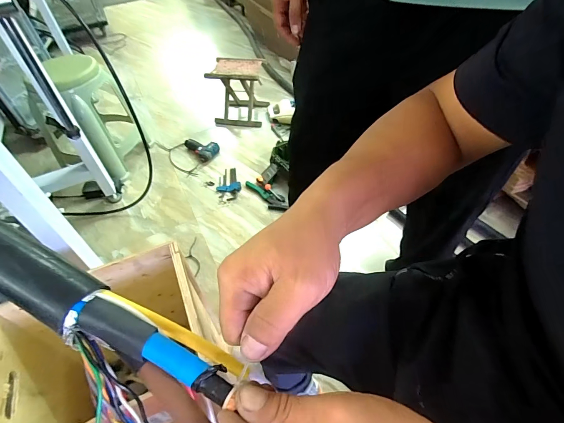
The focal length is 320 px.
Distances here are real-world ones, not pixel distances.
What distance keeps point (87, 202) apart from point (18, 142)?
0.917m

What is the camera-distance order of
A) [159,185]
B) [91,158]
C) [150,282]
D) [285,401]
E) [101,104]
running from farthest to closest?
1. [101,104]
2. [159,185]
3. [91,158]
4. [150,282]
5. [285,401]

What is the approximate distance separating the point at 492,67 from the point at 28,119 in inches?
93.21

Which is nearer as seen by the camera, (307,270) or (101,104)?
(307,270)

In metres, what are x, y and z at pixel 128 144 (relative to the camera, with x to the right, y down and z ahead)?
(-0.839, -0.369, 1.750)

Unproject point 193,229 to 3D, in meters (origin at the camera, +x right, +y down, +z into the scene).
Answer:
(-0.370, 0.076, 1.342)

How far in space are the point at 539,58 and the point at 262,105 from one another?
1881 mm

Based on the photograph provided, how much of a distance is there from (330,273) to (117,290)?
2.098 feet

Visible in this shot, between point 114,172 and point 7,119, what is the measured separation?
89.7 cm

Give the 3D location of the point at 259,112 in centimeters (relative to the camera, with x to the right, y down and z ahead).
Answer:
(-13.5, -59.7, 193.5)

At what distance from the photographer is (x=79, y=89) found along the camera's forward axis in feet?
4.579

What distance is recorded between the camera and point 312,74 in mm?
556

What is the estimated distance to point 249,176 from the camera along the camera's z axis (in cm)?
155.7

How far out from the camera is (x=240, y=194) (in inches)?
57.57

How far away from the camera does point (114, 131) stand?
1915 millimetres

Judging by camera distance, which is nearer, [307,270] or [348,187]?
[307,270]

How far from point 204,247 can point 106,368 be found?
1077 mm

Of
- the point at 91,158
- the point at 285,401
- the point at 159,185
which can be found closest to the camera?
the point at 285,401

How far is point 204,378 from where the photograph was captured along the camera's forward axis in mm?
188

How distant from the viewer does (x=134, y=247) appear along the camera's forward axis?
1.326 m

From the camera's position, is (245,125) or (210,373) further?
(245,125)

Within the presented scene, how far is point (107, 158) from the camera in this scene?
1.537 meters

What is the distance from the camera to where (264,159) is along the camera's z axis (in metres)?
1.643
